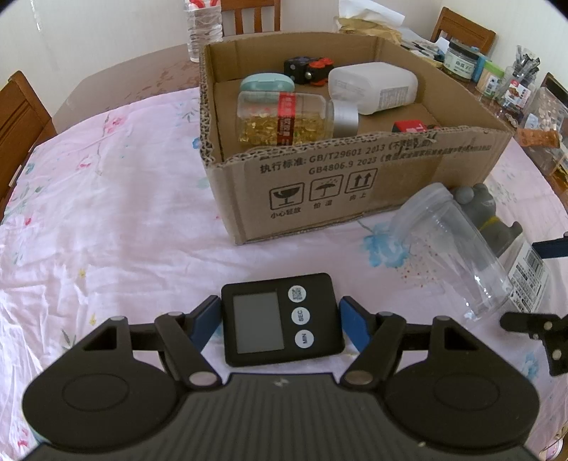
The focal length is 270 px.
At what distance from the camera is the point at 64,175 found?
0.223m

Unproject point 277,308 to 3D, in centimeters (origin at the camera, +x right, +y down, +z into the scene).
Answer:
(-0.2, 3.9, 14.4)

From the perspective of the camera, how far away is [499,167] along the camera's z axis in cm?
23.8

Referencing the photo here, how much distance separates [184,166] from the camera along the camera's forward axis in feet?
0.724

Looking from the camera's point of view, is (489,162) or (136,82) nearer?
(489,162)

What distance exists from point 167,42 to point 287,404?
131.9cm

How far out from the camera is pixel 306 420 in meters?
0.045

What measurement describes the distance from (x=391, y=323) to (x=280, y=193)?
0.090m

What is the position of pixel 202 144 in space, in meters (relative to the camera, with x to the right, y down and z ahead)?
(-0.040, -0.048, 0.125)

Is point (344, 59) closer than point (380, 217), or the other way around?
point (380, 217)

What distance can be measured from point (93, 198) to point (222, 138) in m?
0.135

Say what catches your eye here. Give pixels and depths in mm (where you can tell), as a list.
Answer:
- water bottle (204, 28)
- teal case (266, 83): 241 mm
- white bottle (373, 87): 205 mm
- black-red cube toy (309, 69): 264 mm
- cardboard box (319, 184): 147 mm
- black digital timer (282, 319): 141 mm

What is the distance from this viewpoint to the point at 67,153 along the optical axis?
245 mm

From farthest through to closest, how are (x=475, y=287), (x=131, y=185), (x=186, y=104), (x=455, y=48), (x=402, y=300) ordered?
(x=455, y=48)
(x=186, y=104)
(x=131, y=185)
(x=402, y=300)
(x=475, y=287)

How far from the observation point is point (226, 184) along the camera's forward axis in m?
0.126

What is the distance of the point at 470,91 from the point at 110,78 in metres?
0.726

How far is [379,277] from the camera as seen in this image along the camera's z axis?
0.553ft

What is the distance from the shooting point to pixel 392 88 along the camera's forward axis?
211 millimetres
